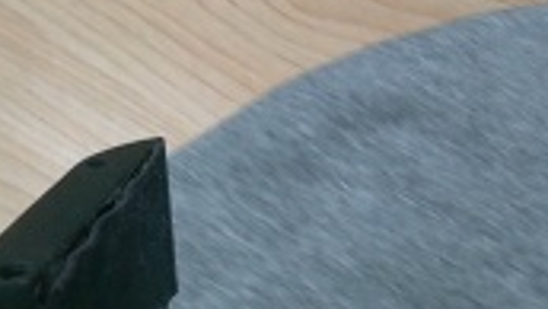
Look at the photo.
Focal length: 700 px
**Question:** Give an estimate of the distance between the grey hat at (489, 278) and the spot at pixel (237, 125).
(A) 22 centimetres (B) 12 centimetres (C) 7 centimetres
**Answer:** C

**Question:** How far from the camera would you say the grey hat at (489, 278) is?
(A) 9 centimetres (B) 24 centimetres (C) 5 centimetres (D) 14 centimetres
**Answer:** D

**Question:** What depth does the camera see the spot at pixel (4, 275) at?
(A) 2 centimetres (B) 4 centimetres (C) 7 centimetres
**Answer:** C

